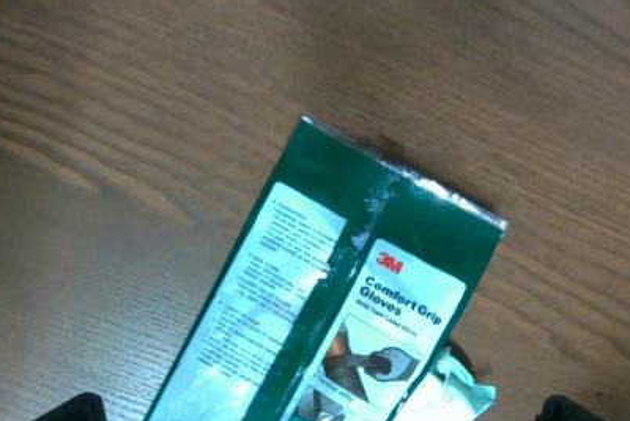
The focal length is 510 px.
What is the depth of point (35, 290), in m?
0.31
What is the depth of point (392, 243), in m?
0.30
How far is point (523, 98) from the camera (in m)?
0.33
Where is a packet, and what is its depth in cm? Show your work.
Location: (361, 256)
Edges: (199, 318), (389, 418)
Span in the image = sqrt((389 - 199)^2 + (418 - 318)^2) = 215 px
Real span: about 12.8 cm
Distance = focal length * real span / span in the image = 510 * 12.8 / 215 = 30.4 cm
